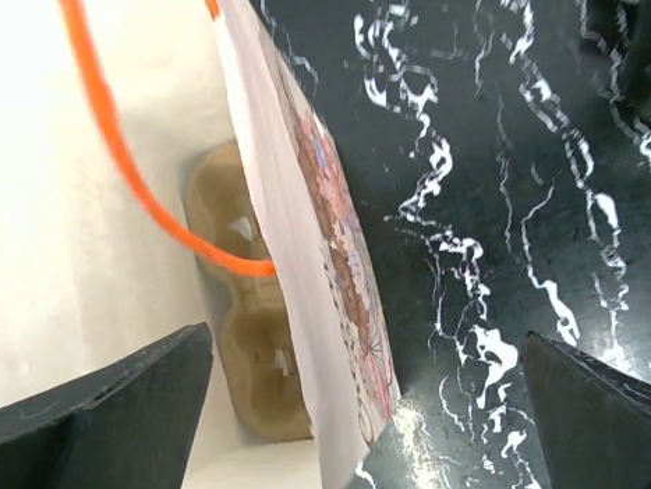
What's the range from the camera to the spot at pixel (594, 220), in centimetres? Approximately 37.6 centimetres.
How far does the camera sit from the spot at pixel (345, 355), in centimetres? Approximately 20.9 centimetres.
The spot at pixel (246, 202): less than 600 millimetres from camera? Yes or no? Yes.
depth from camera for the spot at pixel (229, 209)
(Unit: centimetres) Approximately 42.6 centimetres.
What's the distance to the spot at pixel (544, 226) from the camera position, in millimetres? Approximately 384 millimetres.
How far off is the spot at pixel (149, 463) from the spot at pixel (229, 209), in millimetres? Approximately 328 millimetres.
